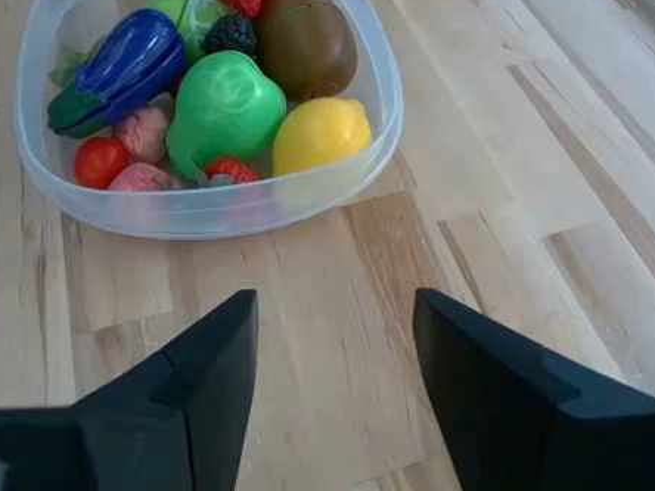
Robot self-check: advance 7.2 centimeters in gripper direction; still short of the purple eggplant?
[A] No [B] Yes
B
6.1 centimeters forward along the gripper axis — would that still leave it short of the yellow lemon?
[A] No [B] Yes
B
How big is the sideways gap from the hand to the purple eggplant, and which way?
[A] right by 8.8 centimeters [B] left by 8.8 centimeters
B
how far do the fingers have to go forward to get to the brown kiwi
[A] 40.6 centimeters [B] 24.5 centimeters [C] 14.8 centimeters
C
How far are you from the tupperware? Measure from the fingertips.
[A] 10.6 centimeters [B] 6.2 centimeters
A
